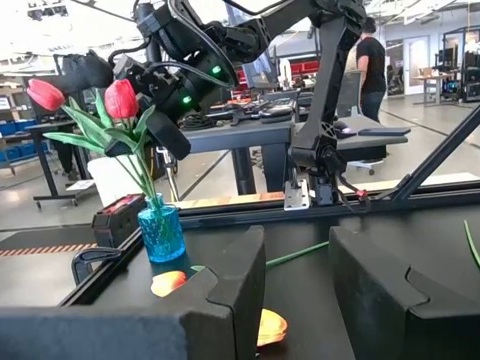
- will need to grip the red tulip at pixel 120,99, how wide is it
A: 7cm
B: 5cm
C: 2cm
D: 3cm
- D
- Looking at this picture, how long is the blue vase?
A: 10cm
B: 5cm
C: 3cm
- A
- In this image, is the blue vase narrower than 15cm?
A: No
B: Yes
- B
